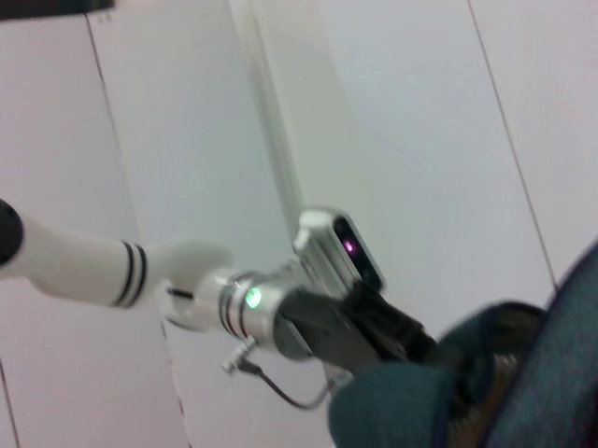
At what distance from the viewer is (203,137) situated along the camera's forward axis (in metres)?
1.424

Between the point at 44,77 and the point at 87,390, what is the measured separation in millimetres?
782

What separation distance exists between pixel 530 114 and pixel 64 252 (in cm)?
50.7

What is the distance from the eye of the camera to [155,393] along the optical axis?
1.377 meters

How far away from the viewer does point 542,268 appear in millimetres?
683

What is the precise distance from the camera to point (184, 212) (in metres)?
1.412

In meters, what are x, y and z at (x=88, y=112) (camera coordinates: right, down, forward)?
(-0.546, -0.285, 1.435)

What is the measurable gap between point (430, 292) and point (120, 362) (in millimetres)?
833

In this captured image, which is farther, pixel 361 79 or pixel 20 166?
pixel 20 166

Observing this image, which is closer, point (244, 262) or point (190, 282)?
point (190, 282)

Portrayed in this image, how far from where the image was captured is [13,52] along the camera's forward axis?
4.726ft

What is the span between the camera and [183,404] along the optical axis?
139.2 centimetres

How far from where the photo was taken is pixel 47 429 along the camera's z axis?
1318 millimetres

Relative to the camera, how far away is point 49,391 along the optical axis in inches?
52.59

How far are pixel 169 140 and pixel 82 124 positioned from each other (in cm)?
22.2

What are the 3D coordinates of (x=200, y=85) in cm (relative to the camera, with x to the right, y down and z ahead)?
(-26.4, -35.4, 143.3)

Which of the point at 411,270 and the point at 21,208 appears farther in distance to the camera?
the point at 21,208

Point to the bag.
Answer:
(439,400)
